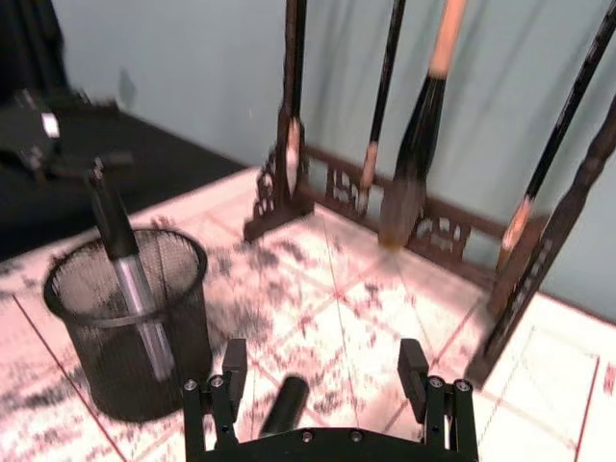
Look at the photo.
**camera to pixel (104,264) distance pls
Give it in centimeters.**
~24.9 centimeters

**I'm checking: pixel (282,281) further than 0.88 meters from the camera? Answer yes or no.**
No

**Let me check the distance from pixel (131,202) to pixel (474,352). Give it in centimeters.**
~40.4 centimeters

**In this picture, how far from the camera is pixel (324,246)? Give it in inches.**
~16.1 inches

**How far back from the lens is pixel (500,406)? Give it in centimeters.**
~26.3 centimeters

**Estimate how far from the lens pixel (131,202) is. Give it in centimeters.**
~46.1 centimeters

